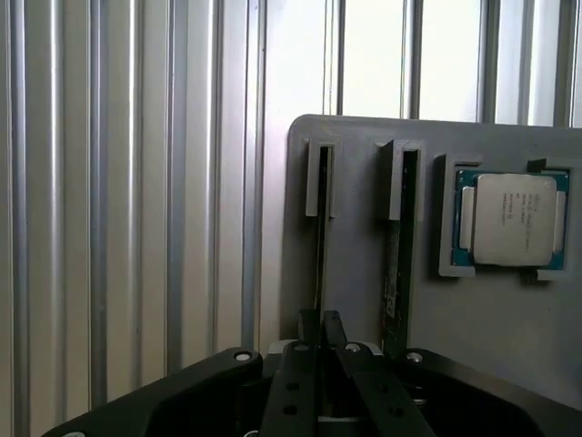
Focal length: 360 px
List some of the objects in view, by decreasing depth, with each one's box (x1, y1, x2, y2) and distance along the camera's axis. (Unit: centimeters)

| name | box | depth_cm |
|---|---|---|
| gray plastic tray | [281, 116, 582, 410] | 18.0 |
| computer processor chip | [471, 174, 557, 266] | 16.4 |

